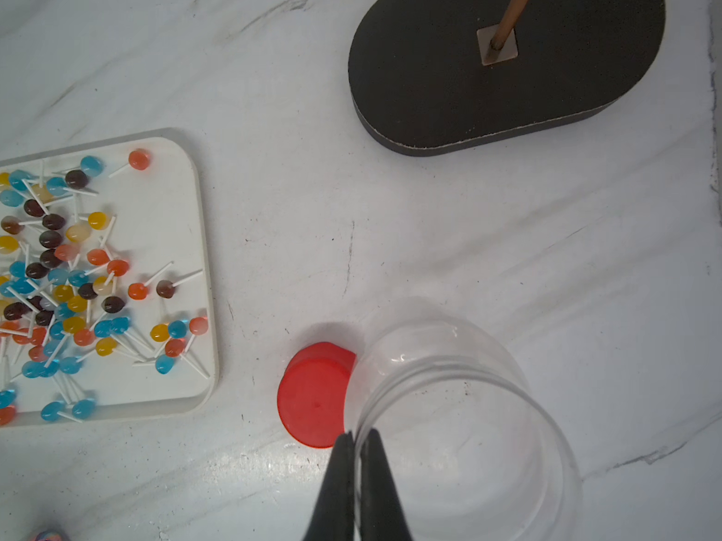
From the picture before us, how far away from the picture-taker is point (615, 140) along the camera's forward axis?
0.23 metres

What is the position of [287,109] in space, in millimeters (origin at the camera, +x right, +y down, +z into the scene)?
(-62, -126, 262)

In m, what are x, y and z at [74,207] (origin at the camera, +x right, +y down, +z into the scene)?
(-0.258, -0.053, 0.276)

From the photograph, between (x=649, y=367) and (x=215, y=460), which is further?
(x=215, y=460)

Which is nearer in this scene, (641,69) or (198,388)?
(641,69)

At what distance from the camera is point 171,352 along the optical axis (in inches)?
10.24

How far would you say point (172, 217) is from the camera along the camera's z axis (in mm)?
270

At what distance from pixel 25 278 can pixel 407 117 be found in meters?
0.36

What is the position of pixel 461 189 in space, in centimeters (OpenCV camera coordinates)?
(7.9, -6.0, 24.7)

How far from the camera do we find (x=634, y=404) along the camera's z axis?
23.5cm

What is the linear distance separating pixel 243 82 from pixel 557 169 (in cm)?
26.5

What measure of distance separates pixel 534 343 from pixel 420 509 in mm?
196

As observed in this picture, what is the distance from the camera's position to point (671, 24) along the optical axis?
23.2 centimetres

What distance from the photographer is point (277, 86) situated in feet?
0.86

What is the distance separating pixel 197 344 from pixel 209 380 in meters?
0.03

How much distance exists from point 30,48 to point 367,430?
44.3 centimetres

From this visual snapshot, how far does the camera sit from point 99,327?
0.869 feet

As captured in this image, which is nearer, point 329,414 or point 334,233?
point 329,414

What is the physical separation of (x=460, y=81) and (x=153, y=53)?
267 mm

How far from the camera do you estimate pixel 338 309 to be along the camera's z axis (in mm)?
258

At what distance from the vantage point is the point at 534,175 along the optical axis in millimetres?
241
